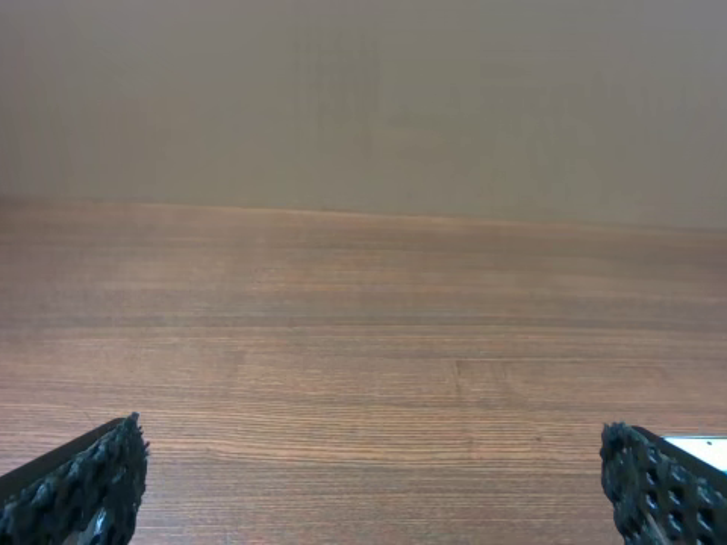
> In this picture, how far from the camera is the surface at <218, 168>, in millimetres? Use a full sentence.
Measured from the camera, the surface at <218, 168> is 612 mm away.
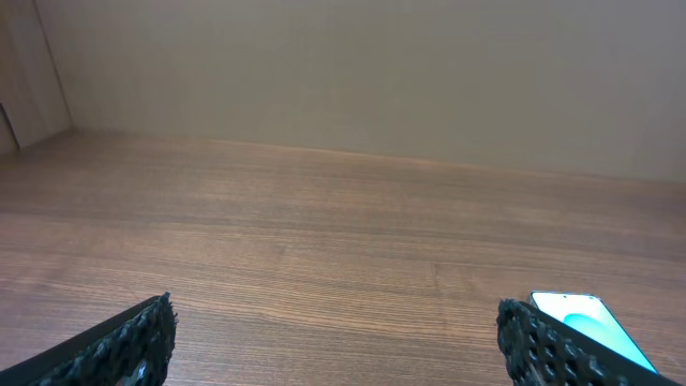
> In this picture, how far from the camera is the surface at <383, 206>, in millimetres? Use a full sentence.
Measured from the camera, the surface at <383, 206> is 483 mm away.
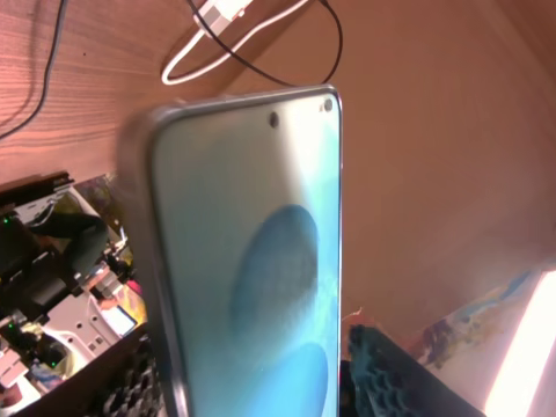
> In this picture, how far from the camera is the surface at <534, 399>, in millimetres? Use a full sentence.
Measured from the camera, the surface at <534, 399> is 1555 mm away.
